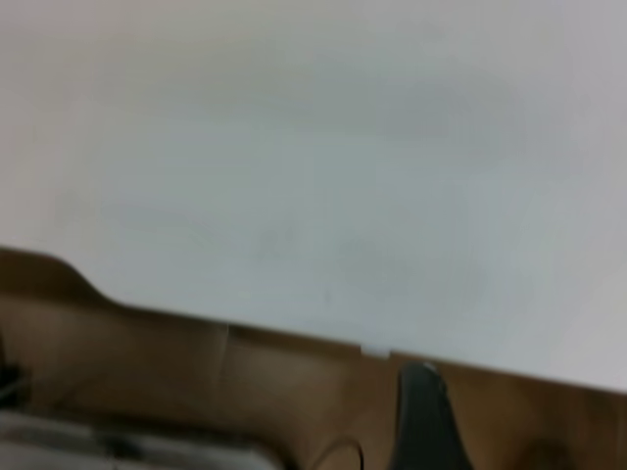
Question: From the camera, how far is the spot at pixel 372,247?
Answer: 17.0 inches

Question: camera to the spot at pixel 378,120 distance pls
Answer: 17.5 inches

Question: Where along the depth axis is the spot at pixel 194,280, counting from the camera?
Answer: 16.8 inches

Question: What's the straight distance from the spot at pixel 41,142 over to the spot at pixel 378,120?
Answer: 9.7 inches

Question: Need depth of the spot at pixel 350,314 from the camera.
Answer: 16.7 inches

Question: Distance of the spot at pixel 41,142 from the lens?
Answer: 17.3 inches

